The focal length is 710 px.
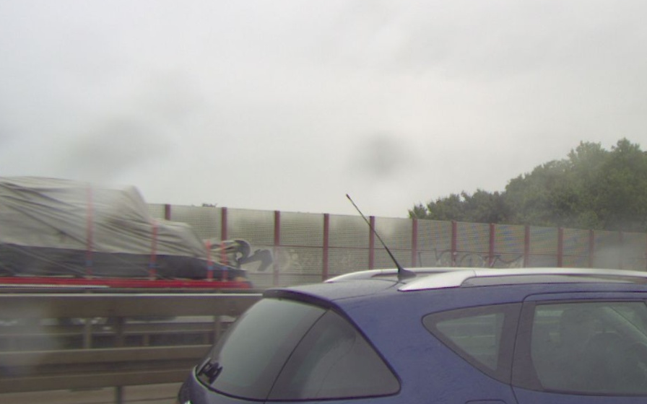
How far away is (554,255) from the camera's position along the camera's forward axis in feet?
109

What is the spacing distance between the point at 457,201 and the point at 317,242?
39886mm

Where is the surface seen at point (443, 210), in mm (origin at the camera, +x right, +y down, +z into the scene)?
(11375, 674, 67012)

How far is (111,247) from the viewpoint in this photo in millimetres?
14894

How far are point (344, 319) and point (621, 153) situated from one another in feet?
221

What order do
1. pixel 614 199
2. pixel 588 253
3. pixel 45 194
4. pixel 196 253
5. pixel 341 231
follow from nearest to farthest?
1. pixel 45 194
2. pixel 196 253
3. pixel 341 231
4. pixel 588 253
5. pixel 614 199

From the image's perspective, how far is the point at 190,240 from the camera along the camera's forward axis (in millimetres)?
15418

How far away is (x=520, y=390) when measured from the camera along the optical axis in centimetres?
238

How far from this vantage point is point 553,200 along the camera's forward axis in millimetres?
57464

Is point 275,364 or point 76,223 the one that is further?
point 76,223

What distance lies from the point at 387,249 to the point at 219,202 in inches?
611

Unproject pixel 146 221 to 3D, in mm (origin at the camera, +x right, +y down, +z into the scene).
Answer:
(-3385, 408, 15121)

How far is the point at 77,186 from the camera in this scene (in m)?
14.7

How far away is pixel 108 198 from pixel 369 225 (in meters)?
16.4

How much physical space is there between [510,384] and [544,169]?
7587cm

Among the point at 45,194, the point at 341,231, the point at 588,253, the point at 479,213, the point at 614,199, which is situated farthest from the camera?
the point at 479,213

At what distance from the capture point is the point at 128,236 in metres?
15.0

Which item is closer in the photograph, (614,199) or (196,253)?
(196,253)

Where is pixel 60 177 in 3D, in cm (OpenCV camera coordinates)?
(-475, -38, 1460)

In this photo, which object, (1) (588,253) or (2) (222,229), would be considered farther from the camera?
(1) (588,253)

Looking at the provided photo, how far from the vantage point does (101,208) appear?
1492 cm

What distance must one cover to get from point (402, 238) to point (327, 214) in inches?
137

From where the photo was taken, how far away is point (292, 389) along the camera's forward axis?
2.08 metres
